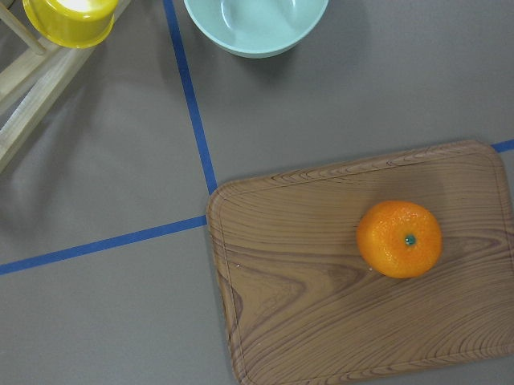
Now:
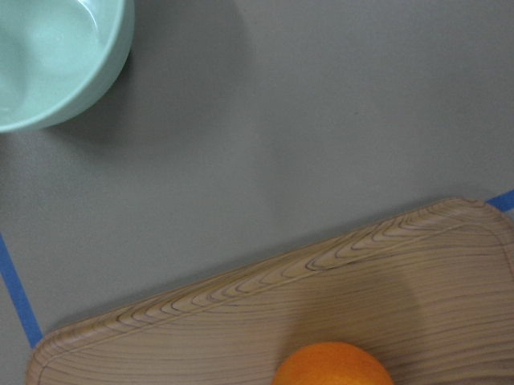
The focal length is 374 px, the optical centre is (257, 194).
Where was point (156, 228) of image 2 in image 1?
[298, 132]
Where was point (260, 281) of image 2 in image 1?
[359, 167]
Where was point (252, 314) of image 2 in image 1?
[352, 184]
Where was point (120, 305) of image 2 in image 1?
[270, 173]
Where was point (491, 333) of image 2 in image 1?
[482, 213]
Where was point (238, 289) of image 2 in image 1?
[346, 170]
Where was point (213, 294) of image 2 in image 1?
[331, 171]
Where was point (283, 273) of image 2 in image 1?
[373, 165]
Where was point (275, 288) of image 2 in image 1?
[367, 172]
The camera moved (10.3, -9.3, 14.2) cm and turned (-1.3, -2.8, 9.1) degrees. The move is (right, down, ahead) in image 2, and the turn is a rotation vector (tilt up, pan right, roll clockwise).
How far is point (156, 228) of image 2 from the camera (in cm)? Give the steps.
Same point in image 1: (298, 132)
Lens distortion: small
Corrected for the turn = (298, 132) rotated by (1.3, 2.8, -9.1) degrees = (306, 116)
Disparity in x = 306 - 156 = 150 px
Pixels from centre = 306 - 257 = 49 px
Depth = (focal length * move right - pixels from centre * move ahead) / disparity = (374 * 10.3 - 49 * 14.2) / 150 = (3852.2 - 695.8) / 150 = 3156.4 / 150 = 21.0 cm
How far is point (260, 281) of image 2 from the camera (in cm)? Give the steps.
Same point in image 1: (359, 167)
Lens distortion: small
Corrected for the turn = (359, 167) rotated by (1.3, 2.8, -9.1) degrees = (373, 140)
Disparity in y = 140 - 281 = -141 px
Pixels from centre = 140 - 194 = -54 px
Depth = (focal length * move down - pixels from centre * move ahead) / disparity = (374 * (-9.3) - (-54) * 14.2) / (-141) = (-3478.2 - (-766.8)) / (-141) = -2711.4 / (-141) = 19.2 cm
